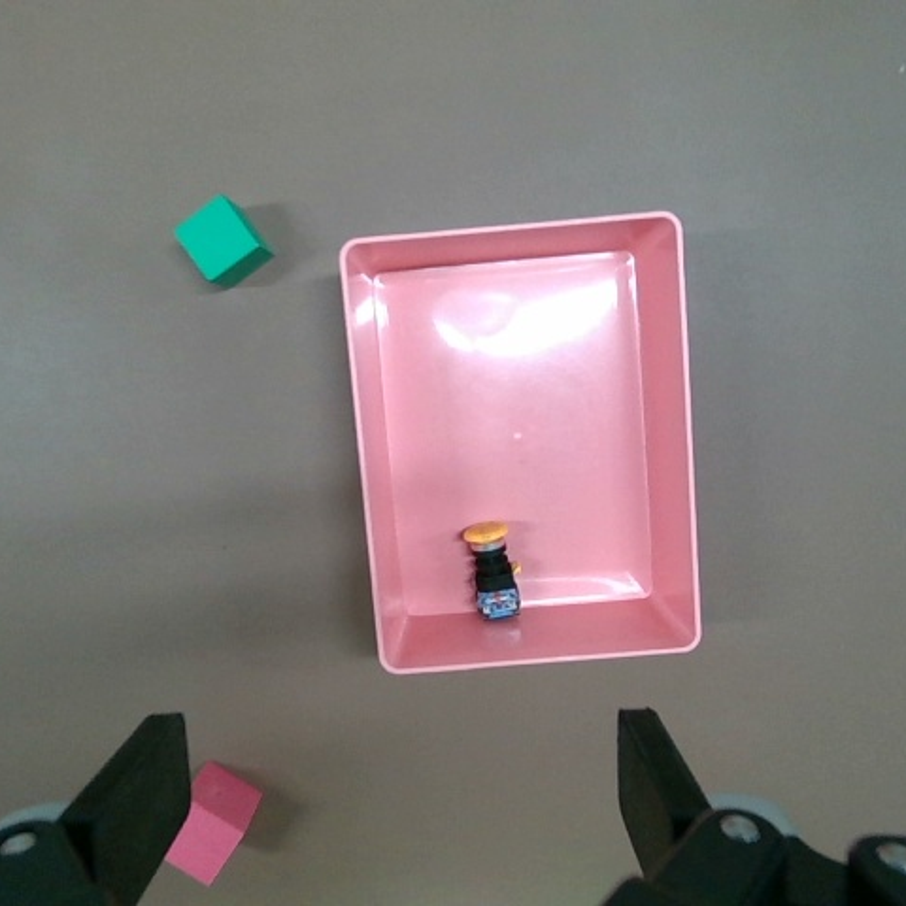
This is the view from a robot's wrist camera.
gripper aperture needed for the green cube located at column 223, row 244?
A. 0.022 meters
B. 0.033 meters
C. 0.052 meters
C.
